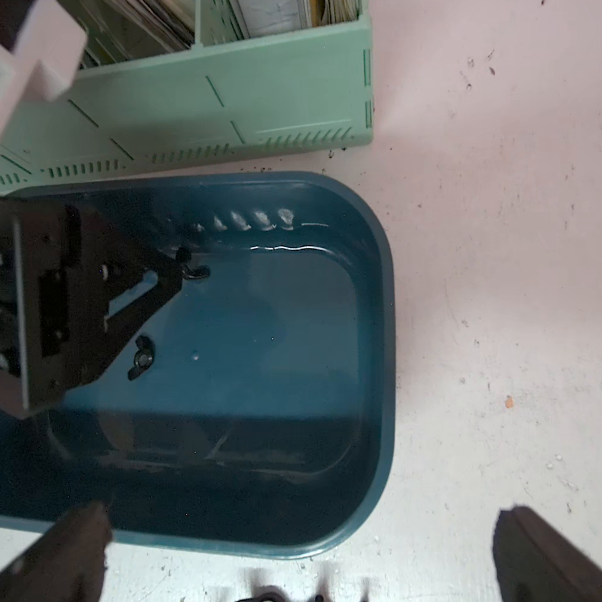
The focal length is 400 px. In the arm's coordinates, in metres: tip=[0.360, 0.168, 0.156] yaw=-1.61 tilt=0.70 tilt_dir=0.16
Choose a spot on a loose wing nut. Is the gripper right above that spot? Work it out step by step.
Loose wing nut: pixel (138, 356)
Spot straight below the gripper: (351, 453)
Offset right in the picture ≈ -0.135 m
Offset up in the picture ≈ 0.053 m
Picture right, in the arm's axes = (cos(yaw), sin(yaw)) = (cos(-1.61), sin(-1.61)) = (-0.039, -0.999)
Picture up, in the arm's axes = (-sin(yaw), cos(yaw)) = (0.999, -0.039)
Move = offset right × picture right + offset up × picture up = -0.135 × (-0.039, -0.999) + 0.053 × (0.999, -0.039) = (0.058, 0.133) m
New position = tip + move = (0.360, 0.168) + (0.058, 0.133) = (0.418, 0.301) m
Distance to move = √(0.058² + 0.133²) = 0.145 m
Lined up (within 0.02 m)? 0.145 ≥ 0.02, so no
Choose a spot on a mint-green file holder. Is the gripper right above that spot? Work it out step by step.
Mint-green file holder: pixel (189, 107)
Spot straight below the gripper: (351, 453)
Offset right in the picture ≈ -0.086 m
Offset up in the picture ≈ 0.182 m
Picture right, in the arm's axes = (cos(yaw), sin(yaw)) = (cos(-1.61), sin(-1.61)) = (-0.039, -0.999)
Picture up, in the arm's axes = (-sin(yaw), cos(yaw)) = (0.999, -0.039)
Move = offset right × picture right + offset up × picture up = -0.086 × (-0.039, -0.999) + 0.182 × (0.999, -0.039) = (0.185, 0.079) m
New position = tip + move = (0.360, 0.168) + (0.185, 0.079) = (0.545, 0.247) m
Distance to move = √(0.185² + 0.079²) = 0.201 m
Lined up (within 0.02 m)? 0.201 ≥ 0.02, so no
